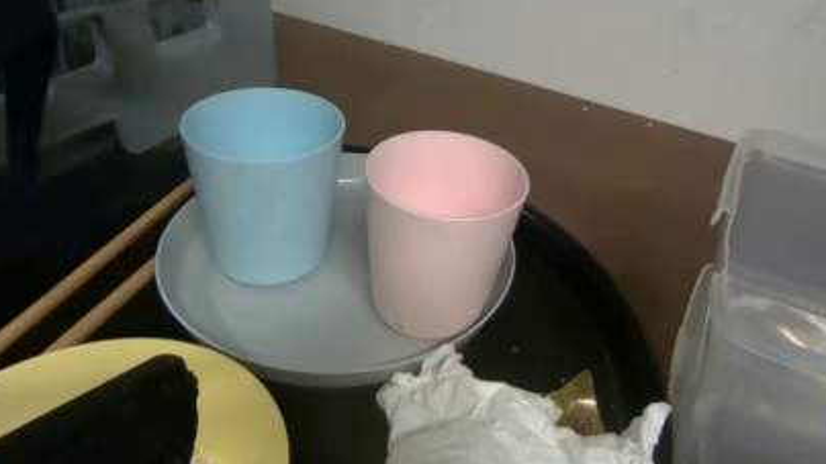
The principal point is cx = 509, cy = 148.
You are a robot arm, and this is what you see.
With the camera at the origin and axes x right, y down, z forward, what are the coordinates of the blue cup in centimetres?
-13.1, -0.9, 35.3
